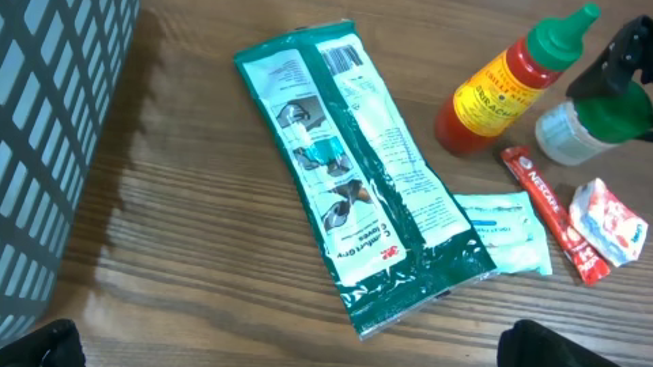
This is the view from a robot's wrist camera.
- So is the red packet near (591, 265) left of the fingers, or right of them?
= right
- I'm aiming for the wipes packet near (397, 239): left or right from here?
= right
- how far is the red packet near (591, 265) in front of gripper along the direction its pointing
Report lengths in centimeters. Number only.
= 28.1
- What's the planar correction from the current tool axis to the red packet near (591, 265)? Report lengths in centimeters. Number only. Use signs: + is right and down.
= 28.7, 18.6
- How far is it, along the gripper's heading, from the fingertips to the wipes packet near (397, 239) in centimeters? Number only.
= 24.9
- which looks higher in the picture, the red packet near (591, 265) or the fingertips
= the red packet near (591, 265)
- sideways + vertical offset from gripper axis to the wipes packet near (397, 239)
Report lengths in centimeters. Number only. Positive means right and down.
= 8.5, 13.5
